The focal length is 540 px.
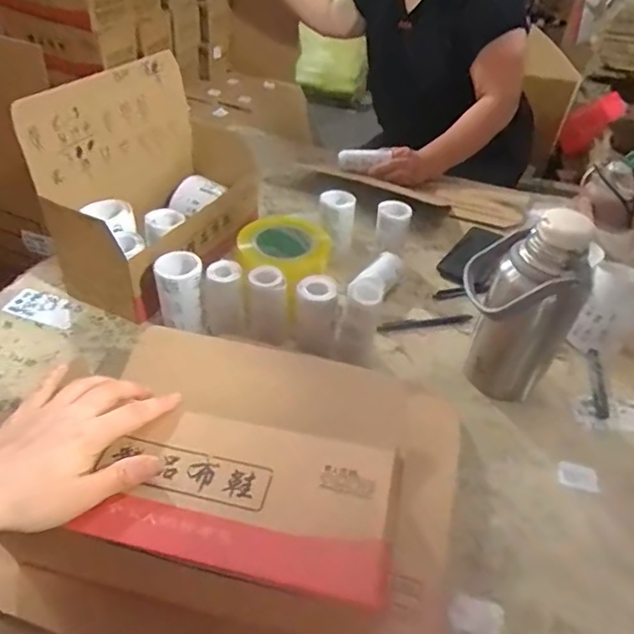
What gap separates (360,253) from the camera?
2.815 ft

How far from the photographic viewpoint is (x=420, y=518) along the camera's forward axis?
0.510 metres

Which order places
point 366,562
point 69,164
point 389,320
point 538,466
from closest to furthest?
point 366,562 < point 538,466 < point 69,164 < point 389,320

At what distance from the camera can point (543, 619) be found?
48.5cm

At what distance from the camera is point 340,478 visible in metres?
0.382

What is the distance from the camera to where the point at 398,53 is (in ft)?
4.541

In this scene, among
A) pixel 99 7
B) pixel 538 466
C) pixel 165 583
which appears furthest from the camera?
pixel 99 7

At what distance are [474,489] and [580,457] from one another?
14.0 cm

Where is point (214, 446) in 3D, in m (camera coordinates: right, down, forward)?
(-0.076, 0.096, 0.403)

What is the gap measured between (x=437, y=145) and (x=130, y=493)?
1.013 meters

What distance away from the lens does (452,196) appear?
1099 millimetres

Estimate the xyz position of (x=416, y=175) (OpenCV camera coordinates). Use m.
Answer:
(0.207, -0.297, 1.130)

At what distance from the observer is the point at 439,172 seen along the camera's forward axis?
1.177 meters

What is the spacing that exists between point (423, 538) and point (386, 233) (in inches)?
18.36

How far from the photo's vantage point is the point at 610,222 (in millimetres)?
791

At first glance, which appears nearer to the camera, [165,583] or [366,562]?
[366,562]

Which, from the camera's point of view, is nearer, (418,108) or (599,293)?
(599,293)

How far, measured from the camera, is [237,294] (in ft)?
2.225

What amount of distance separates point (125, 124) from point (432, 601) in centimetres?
67.7

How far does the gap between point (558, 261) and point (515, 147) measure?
975 millimetres

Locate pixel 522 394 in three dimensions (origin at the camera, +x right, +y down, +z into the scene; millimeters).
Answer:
(253, 96, 667)

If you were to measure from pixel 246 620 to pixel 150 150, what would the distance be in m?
0.624
